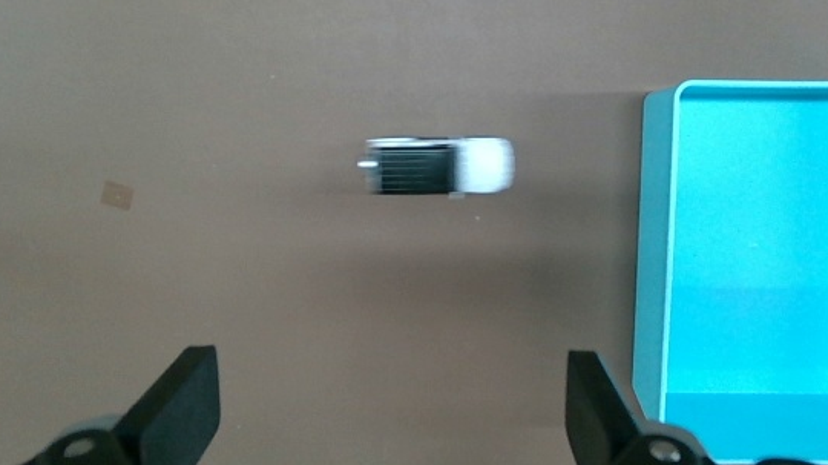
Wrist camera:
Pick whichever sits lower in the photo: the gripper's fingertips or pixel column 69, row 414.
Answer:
Pixel column 69, row 414
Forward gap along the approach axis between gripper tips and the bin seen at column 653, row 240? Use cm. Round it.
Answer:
~35 centimeters
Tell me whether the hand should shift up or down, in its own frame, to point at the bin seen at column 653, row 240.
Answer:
Down
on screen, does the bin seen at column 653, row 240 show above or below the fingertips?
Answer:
Above
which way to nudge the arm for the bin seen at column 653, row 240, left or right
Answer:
Right
